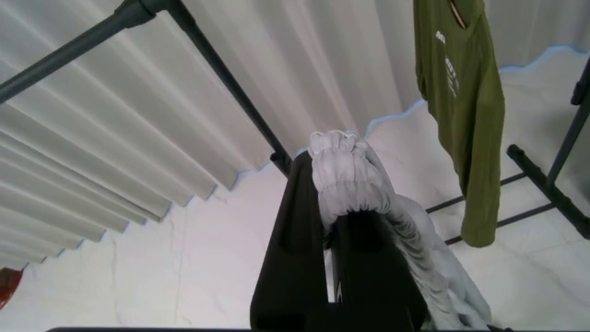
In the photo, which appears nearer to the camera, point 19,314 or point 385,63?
point 385,63

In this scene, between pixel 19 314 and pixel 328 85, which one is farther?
pixel 19 314

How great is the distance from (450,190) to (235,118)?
38.58 inches

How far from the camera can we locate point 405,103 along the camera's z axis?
4.790ft

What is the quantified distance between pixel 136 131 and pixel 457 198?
4.540ft

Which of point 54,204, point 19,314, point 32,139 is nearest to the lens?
point 32,139

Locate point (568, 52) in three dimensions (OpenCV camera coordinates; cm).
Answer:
(122.6, -51.5, 131.4)

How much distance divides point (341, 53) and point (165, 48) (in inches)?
26.70

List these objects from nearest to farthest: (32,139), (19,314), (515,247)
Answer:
1. (515,247)
2. (32,139)
3. (19,314)

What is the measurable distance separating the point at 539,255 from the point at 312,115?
102.5 cm

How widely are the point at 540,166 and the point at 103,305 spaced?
219.8 cm

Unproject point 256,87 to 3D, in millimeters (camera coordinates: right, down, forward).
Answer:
(-153, -353, 1306)

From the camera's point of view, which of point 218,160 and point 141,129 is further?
point 218,160

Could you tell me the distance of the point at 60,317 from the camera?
5.745 ft

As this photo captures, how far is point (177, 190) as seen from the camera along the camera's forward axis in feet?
5.571

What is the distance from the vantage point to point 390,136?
1470 mm

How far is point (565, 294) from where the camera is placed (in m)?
0.899

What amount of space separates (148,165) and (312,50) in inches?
38.73

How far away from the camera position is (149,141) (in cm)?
139.8

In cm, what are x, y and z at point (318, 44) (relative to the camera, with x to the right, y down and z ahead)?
(10.3, -47.5, 114.9)

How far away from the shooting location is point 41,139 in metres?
1.279

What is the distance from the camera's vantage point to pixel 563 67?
1.287 m

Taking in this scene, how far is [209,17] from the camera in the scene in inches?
40.99
